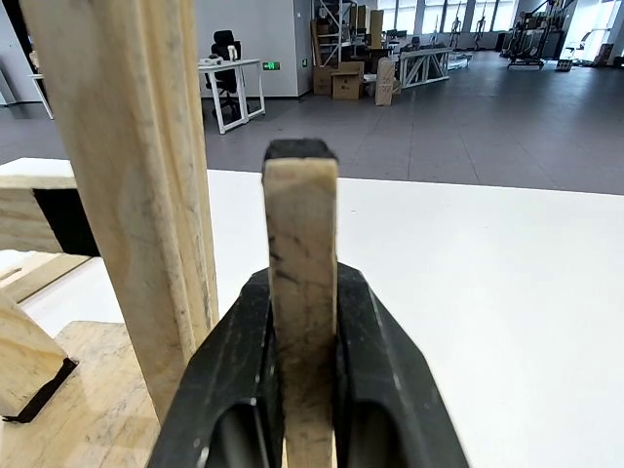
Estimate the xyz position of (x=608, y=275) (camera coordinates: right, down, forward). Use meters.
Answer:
(0.253, 0.020, 0.248)

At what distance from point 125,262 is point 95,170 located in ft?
0.08

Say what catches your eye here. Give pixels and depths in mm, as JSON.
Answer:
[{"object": "short pale wooden bar", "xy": [299, 214], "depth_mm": 54}]

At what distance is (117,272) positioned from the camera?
77 mm

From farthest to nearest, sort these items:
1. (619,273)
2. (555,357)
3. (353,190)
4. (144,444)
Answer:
(353,190) → (619,273) → (555,357) → (144,444)

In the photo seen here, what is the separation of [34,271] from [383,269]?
310 mm

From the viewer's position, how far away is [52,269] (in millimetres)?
268

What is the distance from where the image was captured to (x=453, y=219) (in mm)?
333

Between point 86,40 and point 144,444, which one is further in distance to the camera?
point 144,444

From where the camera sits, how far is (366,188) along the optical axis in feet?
1.34

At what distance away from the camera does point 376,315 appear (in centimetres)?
6.5

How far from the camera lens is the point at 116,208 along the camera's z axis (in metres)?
0.07

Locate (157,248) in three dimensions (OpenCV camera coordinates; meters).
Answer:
(-0.037, -0.001, 0.072)

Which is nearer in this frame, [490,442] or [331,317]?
[331,317]

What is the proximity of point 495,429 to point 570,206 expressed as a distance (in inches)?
12.05

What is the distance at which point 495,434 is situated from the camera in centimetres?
15.8

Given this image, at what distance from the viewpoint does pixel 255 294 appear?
0.07 meters

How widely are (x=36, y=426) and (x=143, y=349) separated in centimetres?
12.1
